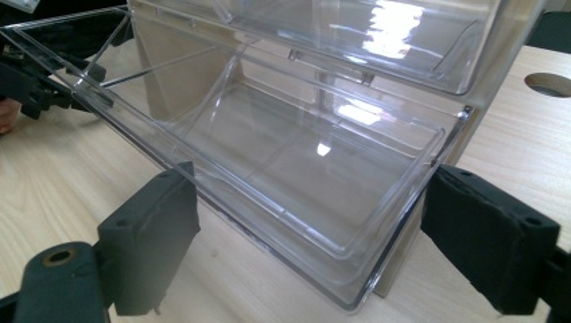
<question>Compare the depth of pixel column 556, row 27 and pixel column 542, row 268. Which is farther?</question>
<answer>pixel column 556, row 27</answer>
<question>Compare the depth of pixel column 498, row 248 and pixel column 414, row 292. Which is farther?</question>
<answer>pixel column 414, row 292</answer>
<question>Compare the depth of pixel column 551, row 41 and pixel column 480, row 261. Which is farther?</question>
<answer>pixel column 551, row 41</answer>
